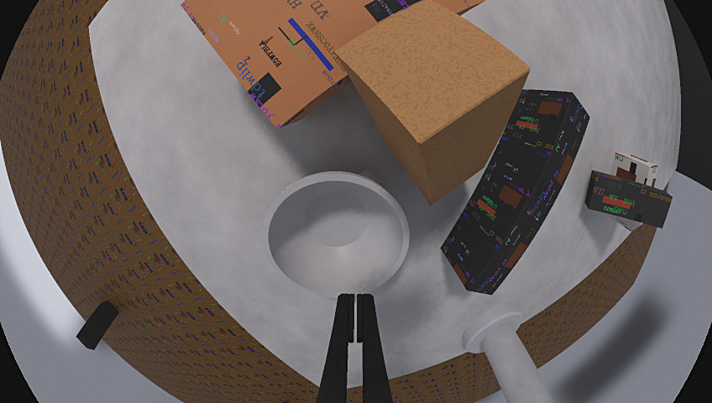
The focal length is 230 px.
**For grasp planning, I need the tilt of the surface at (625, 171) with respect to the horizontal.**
90 degrees

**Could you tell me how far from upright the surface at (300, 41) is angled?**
90 degrees

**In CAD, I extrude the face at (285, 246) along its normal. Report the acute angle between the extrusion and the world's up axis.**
62 degrees

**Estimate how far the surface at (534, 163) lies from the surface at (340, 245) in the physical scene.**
15.0 cm

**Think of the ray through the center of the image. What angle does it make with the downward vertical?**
24 degrees

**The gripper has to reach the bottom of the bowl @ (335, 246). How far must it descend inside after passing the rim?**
3.3 cm

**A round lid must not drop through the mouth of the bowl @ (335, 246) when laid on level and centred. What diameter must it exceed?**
8.2 cm

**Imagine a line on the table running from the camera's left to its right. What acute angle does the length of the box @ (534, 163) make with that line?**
67 degrees

